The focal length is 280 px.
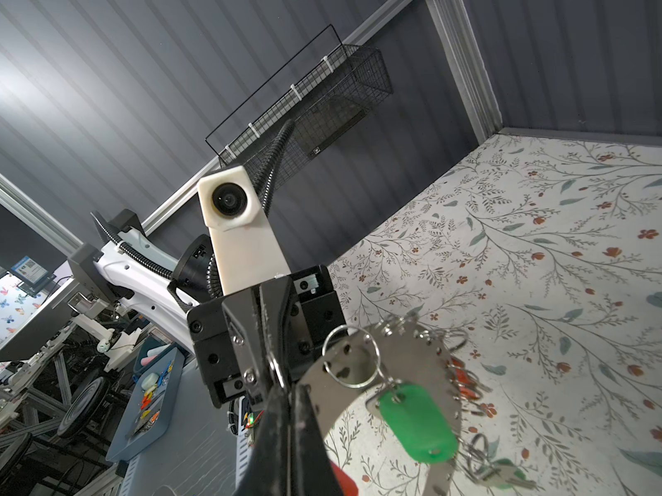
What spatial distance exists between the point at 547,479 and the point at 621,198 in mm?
382

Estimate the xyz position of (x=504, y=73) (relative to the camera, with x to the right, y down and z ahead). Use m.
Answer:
(0.384, -0.369, 0.684)

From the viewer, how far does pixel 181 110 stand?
1.924 feet

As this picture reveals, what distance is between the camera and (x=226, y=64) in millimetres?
581

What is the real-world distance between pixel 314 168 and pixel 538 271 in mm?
499

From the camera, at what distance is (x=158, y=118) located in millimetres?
579

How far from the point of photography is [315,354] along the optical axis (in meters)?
0.179

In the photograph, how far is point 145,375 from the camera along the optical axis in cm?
86.7

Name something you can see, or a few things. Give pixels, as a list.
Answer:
- keyring [419,365]

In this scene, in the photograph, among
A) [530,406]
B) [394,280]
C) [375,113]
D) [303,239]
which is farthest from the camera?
[303,239]

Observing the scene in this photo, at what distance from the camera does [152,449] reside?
64.3 centimetres

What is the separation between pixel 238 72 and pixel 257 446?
69.7cm

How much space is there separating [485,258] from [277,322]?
0.482m

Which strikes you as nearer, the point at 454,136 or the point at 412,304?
the point at 412,304

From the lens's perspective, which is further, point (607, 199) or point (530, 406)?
point (607, 199)

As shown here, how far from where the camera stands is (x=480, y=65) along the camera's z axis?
0.716 metres

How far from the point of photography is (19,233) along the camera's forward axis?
0.623m

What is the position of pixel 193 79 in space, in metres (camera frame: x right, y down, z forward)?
(-0.307, -0.352, 0.572)
